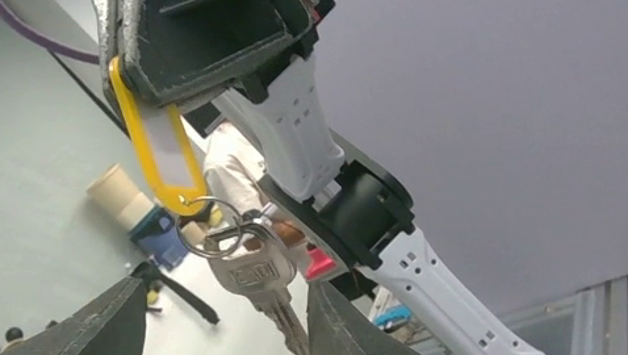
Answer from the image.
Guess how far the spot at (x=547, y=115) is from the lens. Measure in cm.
74 cm

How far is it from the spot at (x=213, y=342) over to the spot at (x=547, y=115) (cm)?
241 cm

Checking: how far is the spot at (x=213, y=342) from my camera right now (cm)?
282 cm

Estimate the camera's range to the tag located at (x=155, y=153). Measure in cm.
14 cm

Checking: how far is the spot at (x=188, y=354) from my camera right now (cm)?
270 cm

